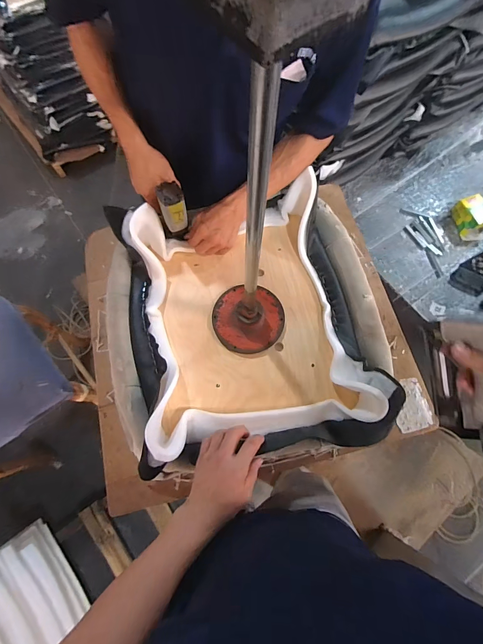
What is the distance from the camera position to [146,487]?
59.7 centimetres

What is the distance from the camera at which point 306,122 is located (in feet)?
1.850

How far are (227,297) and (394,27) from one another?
2.315ft

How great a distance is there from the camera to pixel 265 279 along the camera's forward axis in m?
0.677

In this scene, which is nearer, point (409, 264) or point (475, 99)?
point (409, 264)

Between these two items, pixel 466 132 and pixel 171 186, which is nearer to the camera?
pixel 171 186

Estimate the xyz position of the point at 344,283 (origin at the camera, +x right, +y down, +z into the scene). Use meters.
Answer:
(0.221, -0.081, 0.668)

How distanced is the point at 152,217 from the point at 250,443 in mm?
463

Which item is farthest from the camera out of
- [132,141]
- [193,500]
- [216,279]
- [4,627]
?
[4,627]

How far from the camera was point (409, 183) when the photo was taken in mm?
1192

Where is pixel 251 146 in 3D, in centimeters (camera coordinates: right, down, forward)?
(0.8, -14.0, 25.1)

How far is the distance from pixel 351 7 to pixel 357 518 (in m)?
1.524

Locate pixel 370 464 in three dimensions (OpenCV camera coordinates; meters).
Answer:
(0.537, 0.589, 1.297)

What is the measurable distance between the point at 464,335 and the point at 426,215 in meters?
0.883

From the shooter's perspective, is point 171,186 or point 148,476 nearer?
point 148,476

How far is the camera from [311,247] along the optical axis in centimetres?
69.4

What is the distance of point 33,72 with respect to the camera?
1595 mm

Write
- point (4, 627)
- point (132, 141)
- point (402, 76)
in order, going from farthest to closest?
1. point (4, 627)
2. point (402, 76)
3. point (132, 141)

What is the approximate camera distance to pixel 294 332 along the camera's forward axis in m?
0.636

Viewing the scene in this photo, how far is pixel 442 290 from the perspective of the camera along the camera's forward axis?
1.052 metres

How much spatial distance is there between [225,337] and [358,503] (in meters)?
1.095

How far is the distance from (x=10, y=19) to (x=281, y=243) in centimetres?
173.8

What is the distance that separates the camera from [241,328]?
2.083ft
